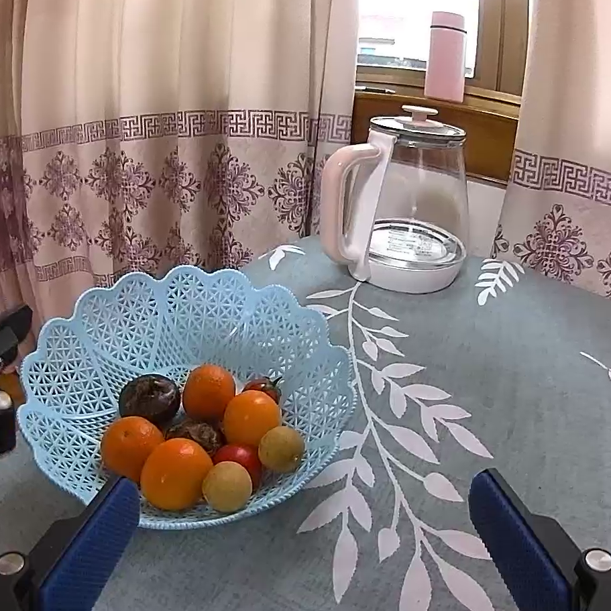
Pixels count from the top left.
In the image, is the pink handle down or up with respect to the dark brown fruit at 153,397?
A) up B) down

A

Which is it in the photo: is the light blue lattice basket at 186,318 to the left or to the right of the pink handle?
A) right B) left

B

For the small round brown fruit at 283,446, the stationary target, which direction must the light blue lattice basket at 186,318 be moved horizontally in the image?
A) right B) left

A

Choose up or down. In the frame, which way is the pink handle from the light blue lattice basket at 186,318?
A) down B) up

B

Considering the gripper fingers open to 12 mm, is the small round brown fruit at 283,446 narrow enough to fit between them?
A) Yes B) No

B

So if the small round brown fruit at 283,446 were to go to where the dark brown fruit at 153,397 is, what's that move in the camera's left/right, up/down and forward/back?
A) 88 mm left, 23 mm up, 31 mm forward B) 88 mm right, 23 mm down, 31 mm forward C) 88 mm right, 23 mm up, 31 mm forward D) 88 mm left, 23 mm down, 31 mm forward

A

